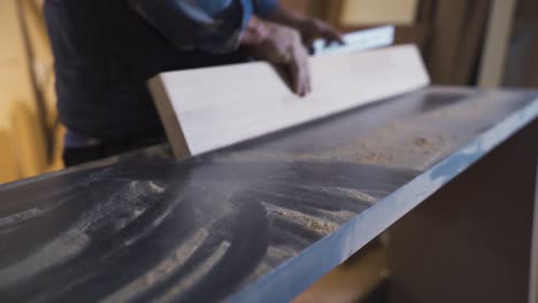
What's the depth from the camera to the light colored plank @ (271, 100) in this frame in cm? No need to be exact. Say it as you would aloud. One hundred four centimetres
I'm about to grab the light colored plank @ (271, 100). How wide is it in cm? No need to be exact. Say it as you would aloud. Thirteen centimetres
